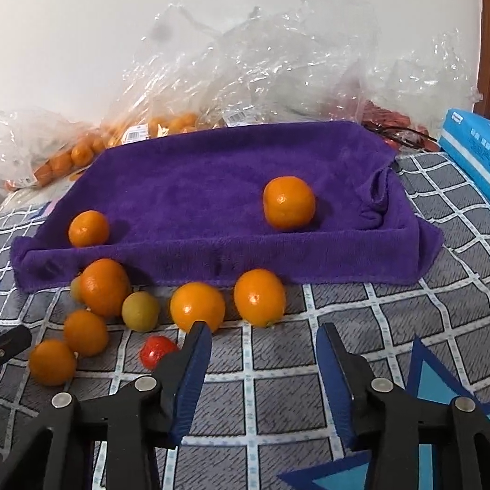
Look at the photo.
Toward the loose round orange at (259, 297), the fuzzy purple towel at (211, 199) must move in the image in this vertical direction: down.
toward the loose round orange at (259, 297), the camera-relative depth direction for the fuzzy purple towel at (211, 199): closer
